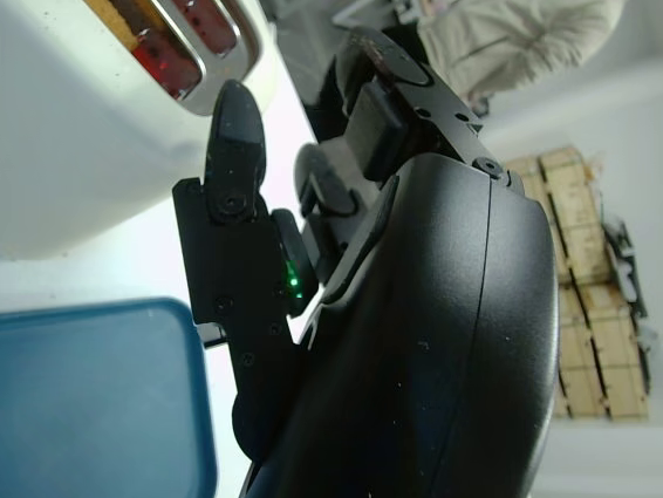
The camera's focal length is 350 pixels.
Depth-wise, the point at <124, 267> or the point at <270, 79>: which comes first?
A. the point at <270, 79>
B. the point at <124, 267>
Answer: A
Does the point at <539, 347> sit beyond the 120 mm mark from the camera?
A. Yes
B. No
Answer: B
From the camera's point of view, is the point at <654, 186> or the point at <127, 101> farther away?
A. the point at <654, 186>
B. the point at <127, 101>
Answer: A
